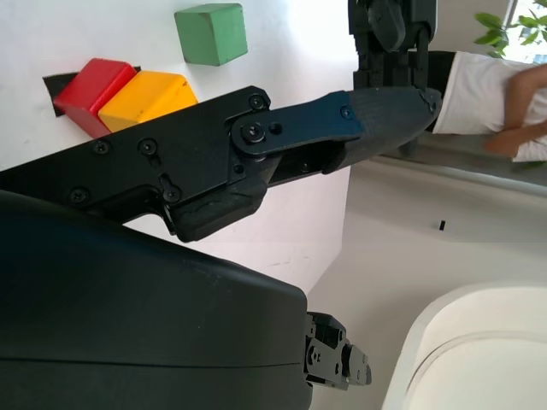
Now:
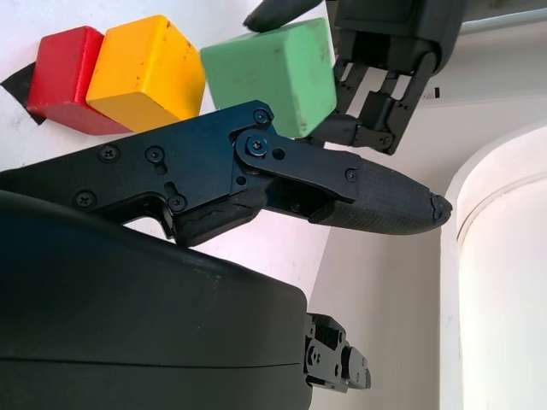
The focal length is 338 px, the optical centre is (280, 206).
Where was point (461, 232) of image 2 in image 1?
[419, 366]
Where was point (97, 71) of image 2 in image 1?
[117, 95]
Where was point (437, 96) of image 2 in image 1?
[441, 229]
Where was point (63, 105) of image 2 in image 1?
[80, 110]
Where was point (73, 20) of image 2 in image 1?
[125, 54]
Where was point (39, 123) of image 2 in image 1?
[58, 115]
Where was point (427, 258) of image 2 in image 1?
[378, 379]
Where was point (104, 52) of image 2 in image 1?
[130, 85]
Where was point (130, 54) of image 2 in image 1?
[146, 93]
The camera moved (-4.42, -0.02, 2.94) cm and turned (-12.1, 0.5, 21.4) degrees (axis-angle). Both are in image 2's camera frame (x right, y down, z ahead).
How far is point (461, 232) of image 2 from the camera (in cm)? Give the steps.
In image 1: (419, 366)
Lens distortion: small
Without the rotation = (419, 366) rotated by (12.1, -0.5, -21.4) degrees = (441, 231)
Shift in x = 441 - 461 = -20 px
Pixels from centre = 441 - 280 = 161 px
Depth = (focal length × move right - pixels from centre × move ahead) / shift = (338 × (-4.42) - 161 × 2.94) / (-20) = (-1493.96 - 473.34) / (-20) = -1967.3 / (-20) = 98.4 cm
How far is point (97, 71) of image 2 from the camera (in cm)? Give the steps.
In image 1: (117, 95)
Lens distortion: small
Without the rotation = (117, 95) rotated by (12.1, -0.5, -21.4) degrees = (55, 87)
Shift in x = 55 - 97 = -42 px
Pixels from centre = 55 - 280 = -225 px
Depth = (focal length × move right - pixels from centre × move ahead) / shift = (338 × (-4.42) - (-225) × 2.94) / (-42) = (-1493.96 - (-661.5)) / (-42) = -832.46 / (-42) = 19.8 cm
